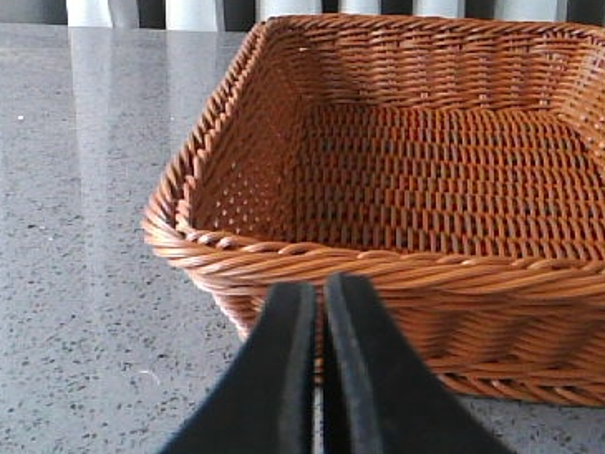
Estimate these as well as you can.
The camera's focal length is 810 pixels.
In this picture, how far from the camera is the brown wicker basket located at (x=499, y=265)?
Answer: 253 mm
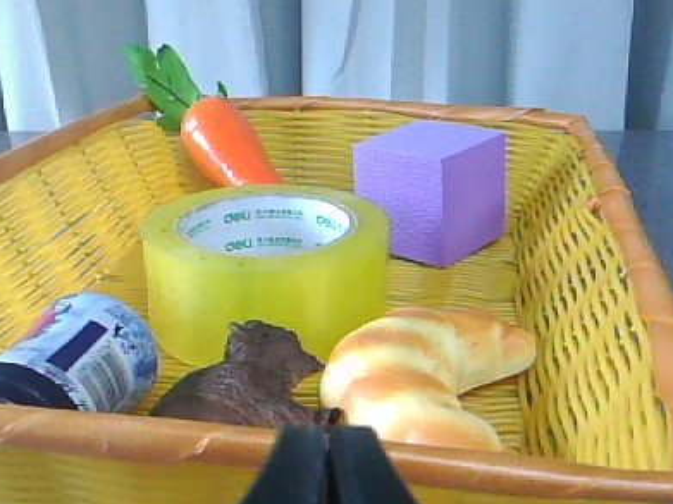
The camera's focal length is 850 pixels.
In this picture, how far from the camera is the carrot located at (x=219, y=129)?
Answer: 506 mm
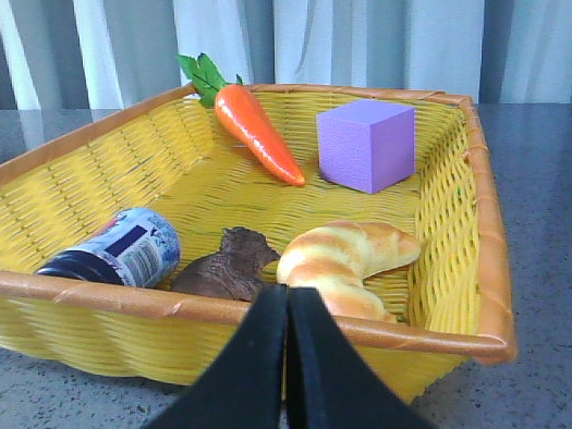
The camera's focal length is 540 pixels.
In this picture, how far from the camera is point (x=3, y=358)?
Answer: 290 mm
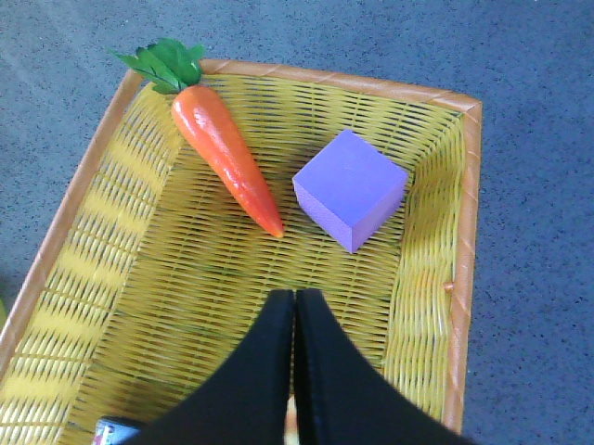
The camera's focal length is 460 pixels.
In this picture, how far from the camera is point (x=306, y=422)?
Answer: 60 mm
